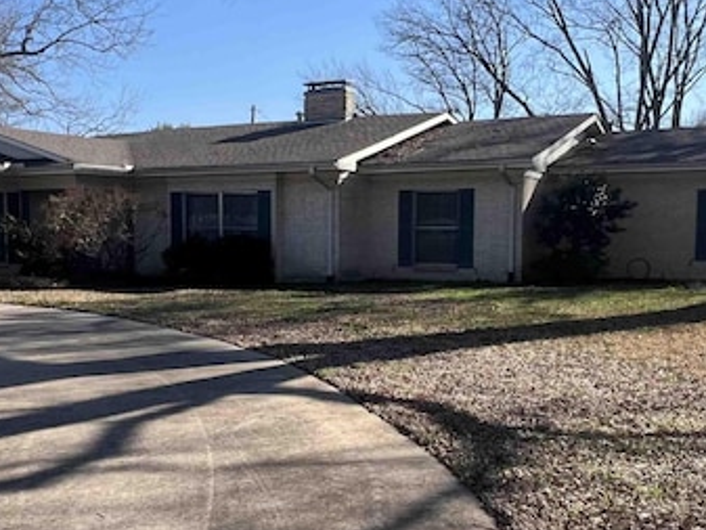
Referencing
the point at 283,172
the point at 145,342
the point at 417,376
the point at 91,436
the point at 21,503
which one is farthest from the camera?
the point at 283,172

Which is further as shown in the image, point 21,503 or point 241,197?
point 241,197

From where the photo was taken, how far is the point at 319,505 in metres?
4.86

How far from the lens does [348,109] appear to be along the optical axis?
2274cm

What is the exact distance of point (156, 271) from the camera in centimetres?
1991

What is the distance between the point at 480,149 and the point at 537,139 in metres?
1.17

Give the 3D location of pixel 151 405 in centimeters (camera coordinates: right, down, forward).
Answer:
(-155, 108, 722)

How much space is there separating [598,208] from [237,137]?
8.41m

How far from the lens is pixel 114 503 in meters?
4.87

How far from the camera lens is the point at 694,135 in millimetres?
20124

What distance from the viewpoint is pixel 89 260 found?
1851 cm

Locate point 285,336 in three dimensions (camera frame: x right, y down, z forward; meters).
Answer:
(-0.78, 0.82, 10.93)

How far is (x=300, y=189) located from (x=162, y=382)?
35.7ft

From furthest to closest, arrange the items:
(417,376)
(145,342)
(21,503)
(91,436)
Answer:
(145,342), (417,376), (91,436), (21,503)

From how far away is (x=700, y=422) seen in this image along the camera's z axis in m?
6.71

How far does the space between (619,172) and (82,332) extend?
1124 cm

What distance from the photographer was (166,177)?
19.8m

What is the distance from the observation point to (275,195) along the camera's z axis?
18748 millimetres

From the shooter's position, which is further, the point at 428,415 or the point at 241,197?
the point at 241,197

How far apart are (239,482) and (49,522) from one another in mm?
1100

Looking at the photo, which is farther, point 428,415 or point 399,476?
point 428,415

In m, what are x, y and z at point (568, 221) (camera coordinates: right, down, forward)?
(3.96, -0.80, 17.67)

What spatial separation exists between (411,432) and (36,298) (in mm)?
10411
